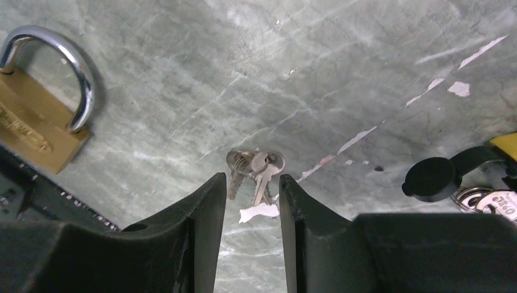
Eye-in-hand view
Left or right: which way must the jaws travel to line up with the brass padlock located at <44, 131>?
left
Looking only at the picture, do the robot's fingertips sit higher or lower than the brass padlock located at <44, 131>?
lower
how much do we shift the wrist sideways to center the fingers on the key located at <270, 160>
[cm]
right by 1.0 cm
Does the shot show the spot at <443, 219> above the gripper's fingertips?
no
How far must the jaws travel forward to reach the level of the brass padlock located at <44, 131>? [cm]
~3.2 cm
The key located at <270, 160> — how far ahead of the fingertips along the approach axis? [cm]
~1.2 cm
